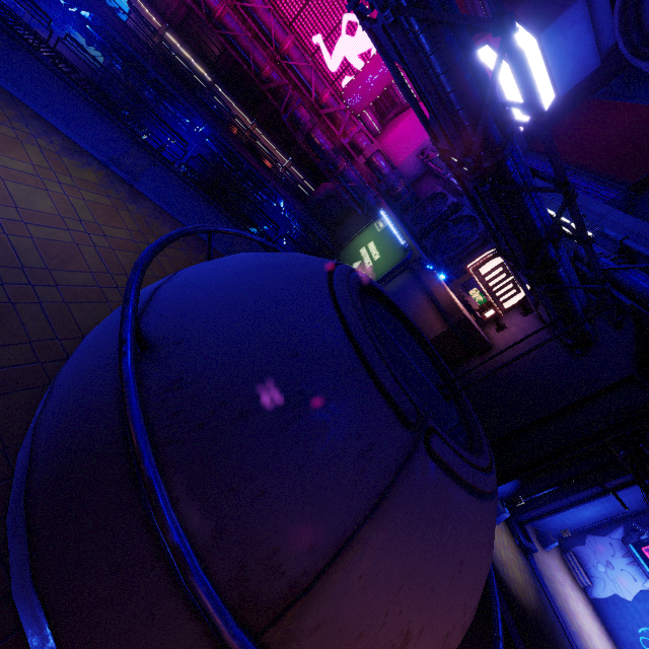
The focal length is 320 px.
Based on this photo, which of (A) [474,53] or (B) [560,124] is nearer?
(A) [474,53]

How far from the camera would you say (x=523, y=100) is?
30812 mm

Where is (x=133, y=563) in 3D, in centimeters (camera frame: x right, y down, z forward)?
(-161, 201, 274)

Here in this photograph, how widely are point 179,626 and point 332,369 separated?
2466 millimetres

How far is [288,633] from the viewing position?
269 cm

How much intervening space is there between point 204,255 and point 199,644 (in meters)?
11.3

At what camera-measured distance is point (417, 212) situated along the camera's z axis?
2931cm

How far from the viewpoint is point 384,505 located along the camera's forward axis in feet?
9.91

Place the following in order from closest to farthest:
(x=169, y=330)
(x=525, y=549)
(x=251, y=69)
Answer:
1. (x=169, y=330)
2. (x=525, y=549)
3. (x=251, y=69)

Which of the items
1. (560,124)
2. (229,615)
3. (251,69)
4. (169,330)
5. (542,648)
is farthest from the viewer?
(560,124)

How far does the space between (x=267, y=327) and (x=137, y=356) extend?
1.42 m

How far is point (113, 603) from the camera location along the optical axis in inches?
107

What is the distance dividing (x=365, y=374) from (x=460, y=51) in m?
8.55

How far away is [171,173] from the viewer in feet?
46.8

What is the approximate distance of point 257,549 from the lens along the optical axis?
2699 mm

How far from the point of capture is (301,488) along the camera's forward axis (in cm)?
286

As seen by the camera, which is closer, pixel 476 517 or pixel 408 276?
pixel 476 517

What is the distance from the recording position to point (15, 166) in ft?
26.1

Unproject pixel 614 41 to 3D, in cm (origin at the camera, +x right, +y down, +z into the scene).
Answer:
(2578, -2523, 2889)

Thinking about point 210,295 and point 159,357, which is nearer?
point 159,357

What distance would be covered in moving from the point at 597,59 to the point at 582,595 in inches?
1741

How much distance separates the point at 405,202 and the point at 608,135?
17610 millimetres

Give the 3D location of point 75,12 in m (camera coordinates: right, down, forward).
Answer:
(-15.26, -19.11, 19.89)
